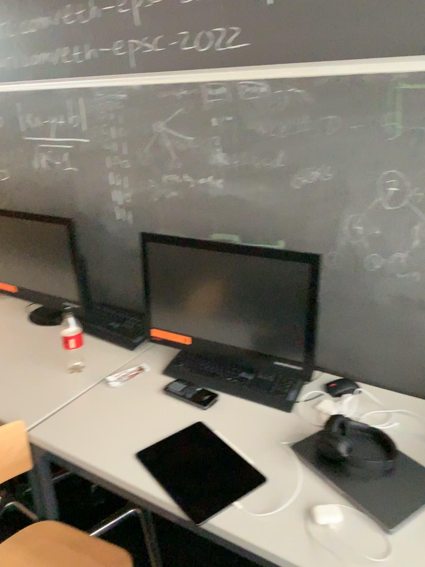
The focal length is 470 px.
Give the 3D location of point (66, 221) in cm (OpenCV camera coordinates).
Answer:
(-56, -21, 180)

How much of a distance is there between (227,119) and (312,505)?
3.62 ft

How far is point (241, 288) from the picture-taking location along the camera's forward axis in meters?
1.40

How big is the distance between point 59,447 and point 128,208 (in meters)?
0.93

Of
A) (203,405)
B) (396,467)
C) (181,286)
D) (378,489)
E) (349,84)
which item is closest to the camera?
(378,489)

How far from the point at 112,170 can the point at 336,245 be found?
2.96 ft

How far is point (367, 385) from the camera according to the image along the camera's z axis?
1493 mm

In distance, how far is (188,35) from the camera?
62.6 inches

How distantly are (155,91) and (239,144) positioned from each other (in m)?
0.36

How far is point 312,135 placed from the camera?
1352mm

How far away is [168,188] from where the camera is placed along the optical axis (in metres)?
1.69

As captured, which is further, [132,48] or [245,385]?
[132,48]

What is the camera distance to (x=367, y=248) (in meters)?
1.37

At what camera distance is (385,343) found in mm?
1434

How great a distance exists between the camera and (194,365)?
61.2 inches

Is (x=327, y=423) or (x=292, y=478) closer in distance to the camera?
(x=292, y=478)

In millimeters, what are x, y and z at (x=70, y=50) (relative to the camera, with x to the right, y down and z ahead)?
(-561, -902, 1877)

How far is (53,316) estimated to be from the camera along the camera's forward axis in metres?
1.91

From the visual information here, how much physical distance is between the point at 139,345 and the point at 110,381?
237 mm

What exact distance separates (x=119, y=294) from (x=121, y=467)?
0.93 metres

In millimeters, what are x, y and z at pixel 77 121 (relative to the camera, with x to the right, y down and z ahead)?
(-518, -601, 1820)

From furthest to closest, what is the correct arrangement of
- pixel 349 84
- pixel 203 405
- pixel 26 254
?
pixel 26 254, pixel 203 405, pixel 349 84

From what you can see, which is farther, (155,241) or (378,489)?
(155,241)
